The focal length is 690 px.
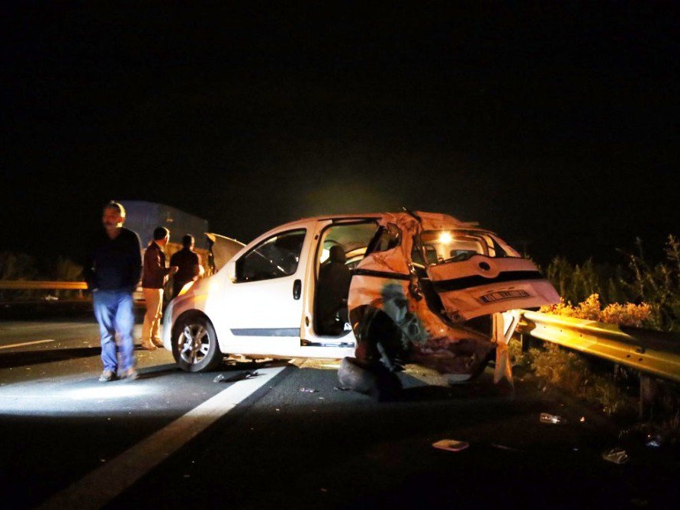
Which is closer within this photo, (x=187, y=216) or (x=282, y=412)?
(x=282, y=412)

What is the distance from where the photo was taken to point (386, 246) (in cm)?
704

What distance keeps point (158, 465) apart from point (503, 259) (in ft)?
11.3

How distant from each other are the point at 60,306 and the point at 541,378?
723 inches

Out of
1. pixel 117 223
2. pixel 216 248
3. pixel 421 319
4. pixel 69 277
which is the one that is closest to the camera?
pixel 421 319

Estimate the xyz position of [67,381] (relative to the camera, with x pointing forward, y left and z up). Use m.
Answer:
(7.34, 2.87, -1.33)

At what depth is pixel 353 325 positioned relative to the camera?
682 centimetres

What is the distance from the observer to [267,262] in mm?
8877

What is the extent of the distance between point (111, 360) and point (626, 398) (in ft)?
17.1

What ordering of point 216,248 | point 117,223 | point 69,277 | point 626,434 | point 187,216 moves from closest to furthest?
point 626,434 < point 117,223 < point 216,248 < point 187,216 < point 69,277

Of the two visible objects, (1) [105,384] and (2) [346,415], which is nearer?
(2) [346,415]

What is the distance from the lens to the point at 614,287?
1036cm

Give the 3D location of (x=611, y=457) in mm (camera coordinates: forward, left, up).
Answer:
(4485, -1775, -1319)

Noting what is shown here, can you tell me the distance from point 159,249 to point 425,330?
5595 millimetres

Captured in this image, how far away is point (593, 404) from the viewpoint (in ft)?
20.7

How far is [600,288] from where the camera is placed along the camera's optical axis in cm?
1087

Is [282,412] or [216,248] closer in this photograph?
[282,412]

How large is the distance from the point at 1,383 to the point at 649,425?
612 cm

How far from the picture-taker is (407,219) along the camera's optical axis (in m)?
6.68

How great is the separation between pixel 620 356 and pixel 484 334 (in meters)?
1.47

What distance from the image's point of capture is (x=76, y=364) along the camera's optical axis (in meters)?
8.73

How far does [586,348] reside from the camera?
258 inches

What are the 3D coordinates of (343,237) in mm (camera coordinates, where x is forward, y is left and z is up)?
(8969, -45, 227)
